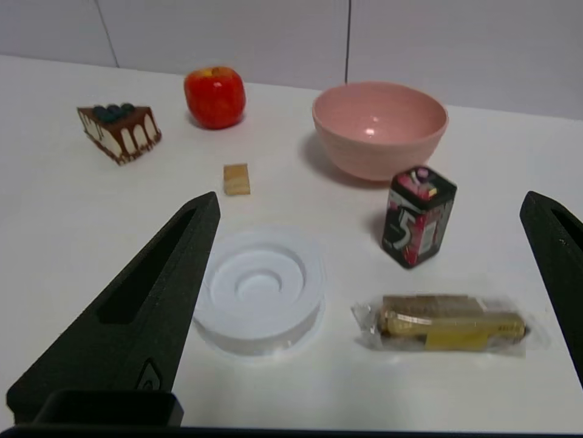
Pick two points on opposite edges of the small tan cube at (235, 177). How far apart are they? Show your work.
True span ≈ 3.3 cm
Opposite edges: (235, 164), (237, 195)
Span in the image = √((237 − 235)² + (195 − 164)²) = 31 px
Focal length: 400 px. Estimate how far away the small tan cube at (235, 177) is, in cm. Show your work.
Depth = focal length × true span ÷ span in the image = 400 × 3.3 ÷ 31 = 42.6 cm
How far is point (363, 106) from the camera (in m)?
0.49
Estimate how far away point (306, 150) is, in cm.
50.4
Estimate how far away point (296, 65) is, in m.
0.62
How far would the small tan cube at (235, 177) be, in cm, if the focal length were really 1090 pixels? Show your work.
Depth = focal length × true span ÷ span in the image = 1090 × 3.3 ÷ 31 = 116.0 cm
